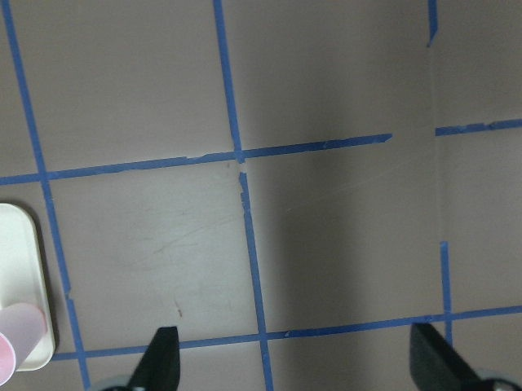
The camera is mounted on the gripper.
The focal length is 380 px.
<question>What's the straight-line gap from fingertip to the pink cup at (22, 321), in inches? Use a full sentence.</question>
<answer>The straight-line distance between the gripper tips and the pink cup at (22, 321) is 16.5 inches.</answer>
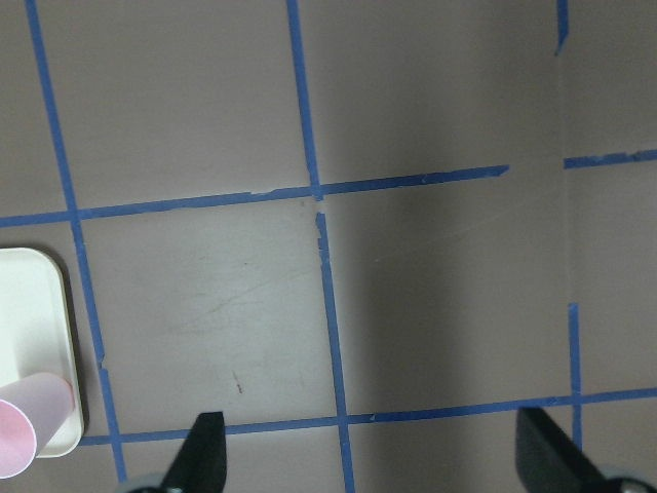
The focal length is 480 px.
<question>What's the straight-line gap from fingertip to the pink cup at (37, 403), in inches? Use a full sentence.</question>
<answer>The straight-line distance between the gripper tips and the pink cup at (37, 403) is 17.1 inches.</answer>
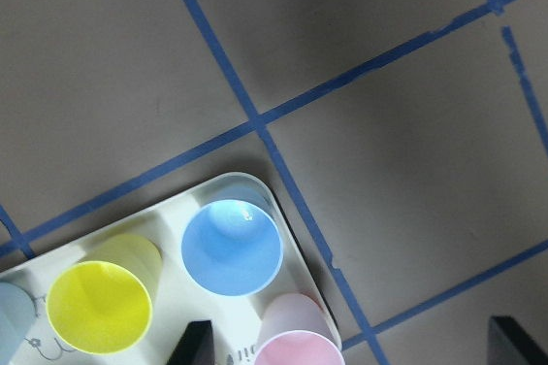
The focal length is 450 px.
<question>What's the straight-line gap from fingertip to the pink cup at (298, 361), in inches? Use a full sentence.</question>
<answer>The straight-line distance between the gripper tips and the pink cup at (298, 361) is 11.2 inches.</answer>
